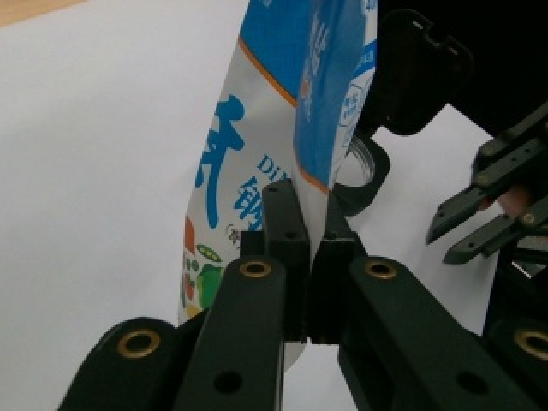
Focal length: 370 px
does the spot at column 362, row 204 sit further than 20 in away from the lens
No
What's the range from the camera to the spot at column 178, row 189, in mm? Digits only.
299
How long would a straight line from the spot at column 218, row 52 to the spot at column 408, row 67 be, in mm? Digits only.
224
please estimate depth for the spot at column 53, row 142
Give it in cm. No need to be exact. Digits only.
28
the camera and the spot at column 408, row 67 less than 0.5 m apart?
Yes
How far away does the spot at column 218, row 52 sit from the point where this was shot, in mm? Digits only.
412
